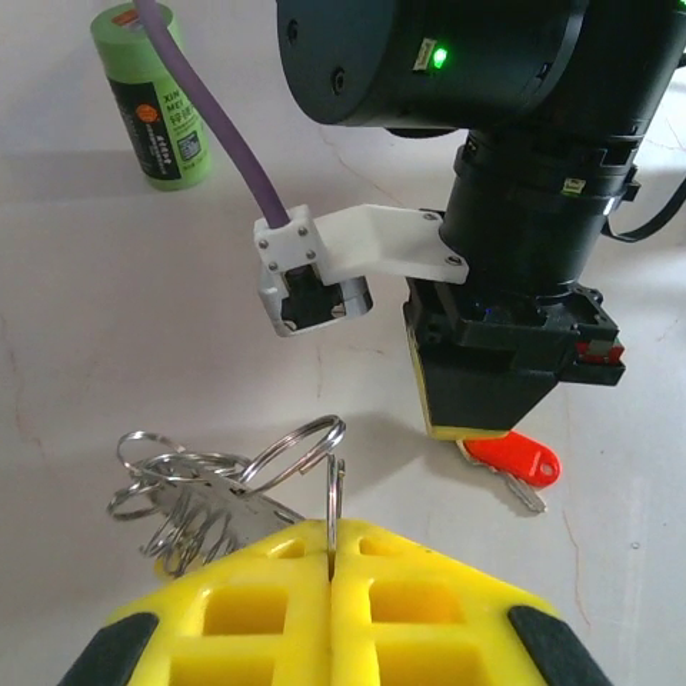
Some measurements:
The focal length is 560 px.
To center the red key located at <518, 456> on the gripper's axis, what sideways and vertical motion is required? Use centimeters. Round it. Right 9 cm, down 9 cm.
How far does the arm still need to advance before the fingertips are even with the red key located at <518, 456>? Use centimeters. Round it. 15 cm.
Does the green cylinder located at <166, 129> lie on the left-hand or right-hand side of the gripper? Left.
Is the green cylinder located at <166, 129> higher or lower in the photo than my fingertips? Higher.
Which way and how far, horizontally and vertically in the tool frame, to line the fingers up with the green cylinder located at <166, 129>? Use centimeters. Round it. Left 10 cm, up 4 cm.
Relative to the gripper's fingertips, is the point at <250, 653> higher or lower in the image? Lower.
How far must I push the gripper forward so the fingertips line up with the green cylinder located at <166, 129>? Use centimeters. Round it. 31 cm.
